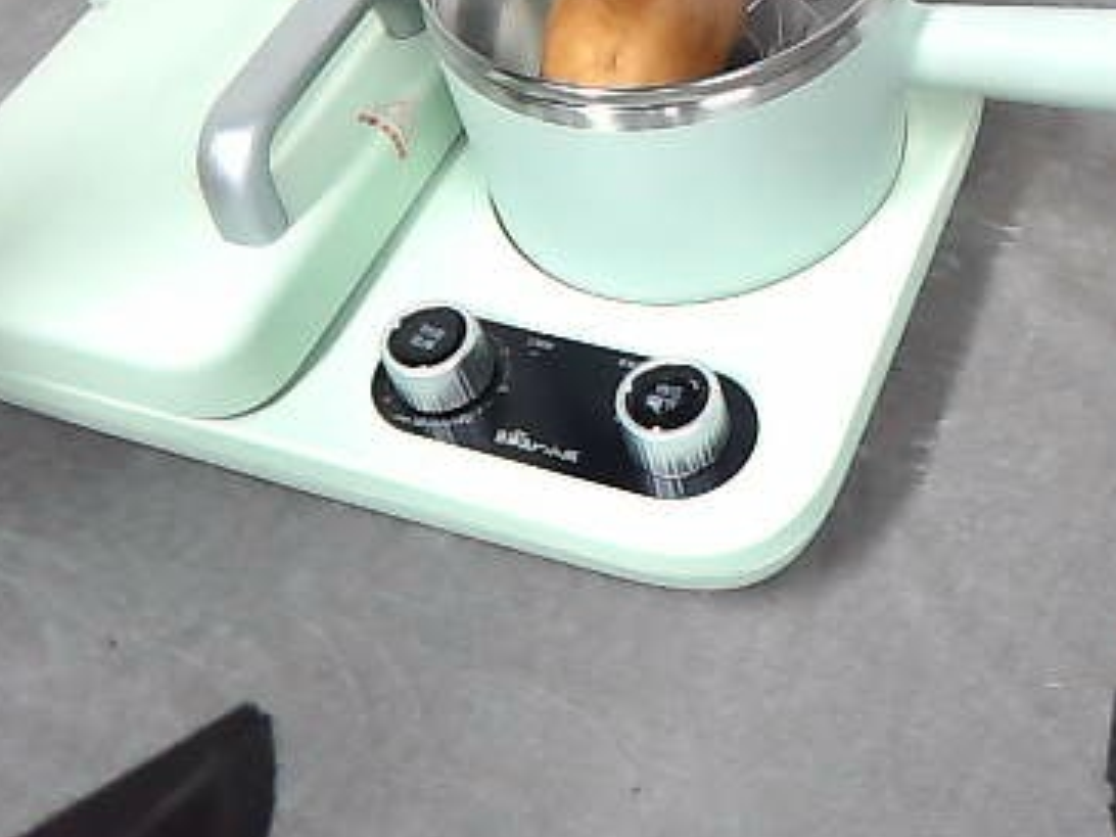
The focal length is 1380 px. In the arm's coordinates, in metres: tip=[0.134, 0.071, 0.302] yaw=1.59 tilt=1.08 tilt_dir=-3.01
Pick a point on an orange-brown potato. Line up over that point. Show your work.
Orange-brown potato: pixel (642, 7)
Going straight down, the gripper lands: below the picture
Offset right in the picture ≈ -0.043 m
Offset up in the picture ≈ 0.318 m
Picture right, in the arm's axes = (cos(yaw), sin(yaw)) = (cos(1.59), sin(1.59)) = (-0.019, 1.000)
Picture up, in the arm's axes = (-sin(yaw), cos(yaw)) = (-1.000, -0.019)
Move = offset right × picture right + offset up × picture up = -0.043 × (-0.019, 1.000) + 0.318 × (-1.000, -0.019) = (-0.317, -0.049) m
Goal = tip + move = (0.134, 0.071) + (-0.317, -0.049) = (-0.183, 0.022) m
Length of the move = √((-0.317)² + (-0.049)²) = 0.321 m
Lined up before moving (within 0.02 m)? 0.321 ≥ 0.02, so no
